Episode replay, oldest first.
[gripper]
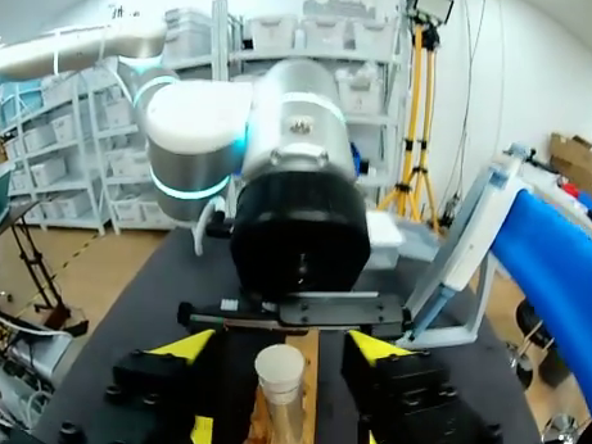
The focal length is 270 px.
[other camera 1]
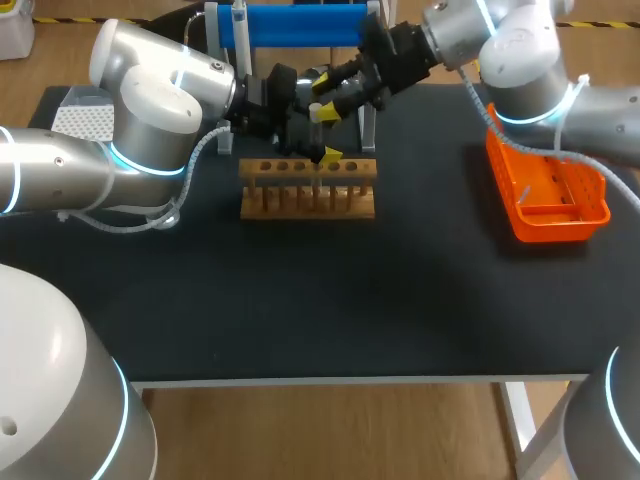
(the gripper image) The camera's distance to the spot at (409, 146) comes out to 1.52 m.
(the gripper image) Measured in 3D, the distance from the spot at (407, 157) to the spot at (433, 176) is 0.89 m.
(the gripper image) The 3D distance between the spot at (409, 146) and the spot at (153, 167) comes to 1.57 m.
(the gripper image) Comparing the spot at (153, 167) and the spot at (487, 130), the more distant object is the spot at (487, 130).
